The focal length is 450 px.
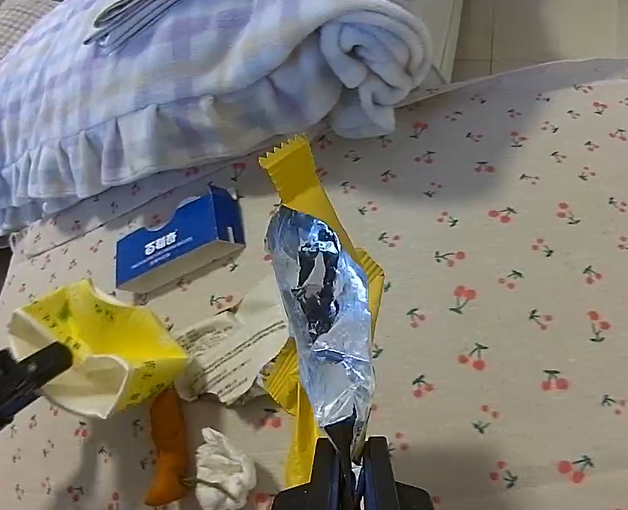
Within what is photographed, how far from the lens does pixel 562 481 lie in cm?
16.0

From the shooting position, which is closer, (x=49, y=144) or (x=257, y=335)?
(x=257, y=335)

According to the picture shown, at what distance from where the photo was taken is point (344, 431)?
101 mm

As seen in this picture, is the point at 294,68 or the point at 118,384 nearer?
the point at 118,384

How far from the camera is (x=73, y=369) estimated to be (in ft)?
0.75

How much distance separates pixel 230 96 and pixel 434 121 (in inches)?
6.11

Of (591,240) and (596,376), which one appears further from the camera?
(591,240)

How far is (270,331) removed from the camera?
241 mm

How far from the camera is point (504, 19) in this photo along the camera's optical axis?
43.41 inches

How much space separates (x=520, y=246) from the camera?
243 millimetres

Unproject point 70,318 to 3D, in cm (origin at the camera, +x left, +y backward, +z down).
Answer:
(15.5, -25.3, 3.4)

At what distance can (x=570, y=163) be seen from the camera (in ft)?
0.88

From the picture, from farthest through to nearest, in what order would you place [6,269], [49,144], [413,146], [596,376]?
1. [6,269]
2. [49,144]
3. [413,146]
4. [596,376]

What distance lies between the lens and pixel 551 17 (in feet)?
3.54

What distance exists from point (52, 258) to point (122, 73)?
21.1 centimetres

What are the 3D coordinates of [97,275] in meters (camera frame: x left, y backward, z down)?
(0.193, -0.366, 0.011)

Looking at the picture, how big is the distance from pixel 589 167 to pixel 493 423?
0.19m

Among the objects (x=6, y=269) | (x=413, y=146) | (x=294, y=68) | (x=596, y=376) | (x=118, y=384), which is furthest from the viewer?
(x=6, y=269)

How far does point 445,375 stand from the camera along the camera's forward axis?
21.2 cm

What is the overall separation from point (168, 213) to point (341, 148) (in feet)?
0.51

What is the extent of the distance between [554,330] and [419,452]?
9.5 centimetres

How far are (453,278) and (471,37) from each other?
1085 mm

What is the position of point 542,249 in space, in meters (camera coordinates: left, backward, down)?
(-0.131, -0.237, -0.007)
